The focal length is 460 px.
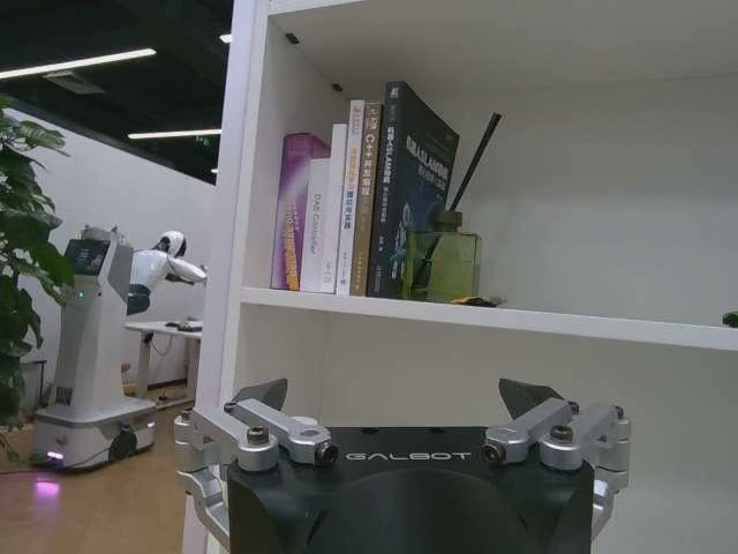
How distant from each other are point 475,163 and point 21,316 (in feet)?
7.468

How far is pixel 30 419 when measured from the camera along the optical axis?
3.090 metres

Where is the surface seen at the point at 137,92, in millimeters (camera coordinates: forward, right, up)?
(6316, -3254, 2666)

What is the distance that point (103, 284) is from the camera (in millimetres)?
2424

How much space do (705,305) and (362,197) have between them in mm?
449

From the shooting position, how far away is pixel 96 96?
254.11 inches

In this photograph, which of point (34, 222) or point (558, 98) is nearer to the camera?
point (558, 98)

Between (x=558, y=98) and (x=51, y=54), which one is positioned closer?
(x=558, y=98)

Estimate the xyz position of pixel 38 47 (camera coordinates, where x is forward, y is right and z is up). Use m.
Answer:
(5.093, -3.740, 2.655)

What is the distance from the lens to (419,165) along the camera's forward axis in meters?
0.588

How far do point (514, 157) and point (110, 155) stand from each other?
13.160ft

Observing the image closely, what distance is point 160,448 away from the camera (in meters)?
2.795

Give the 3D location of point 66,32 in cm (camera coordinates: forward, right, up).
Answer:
(483.5, -325.7, 268.5)

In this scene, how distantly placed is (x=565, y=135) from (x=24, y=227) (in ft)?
6.956

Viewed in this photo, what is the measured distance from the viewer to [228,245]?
31.40 inches

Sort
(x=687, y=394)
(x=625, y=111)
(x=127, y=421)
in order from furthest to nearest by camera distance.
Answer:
(x=127, y=421), (x=625, y=111), (x=687, y=394)

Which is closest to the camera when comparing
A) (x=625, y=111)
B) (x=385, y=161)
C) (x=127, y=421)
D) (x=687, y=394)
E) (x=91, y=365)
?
(x=385, y=161)

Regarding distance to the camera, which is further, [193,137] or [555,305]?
[193,137]

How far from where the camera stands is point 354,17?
52.2cm

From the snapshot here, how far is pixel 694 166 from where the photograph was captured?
575 mm

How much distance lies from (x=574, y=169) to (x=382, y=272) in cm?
32.4

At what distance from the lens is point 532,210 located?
2.103 ft

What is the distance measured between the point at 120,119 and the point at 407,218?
25.781 ft
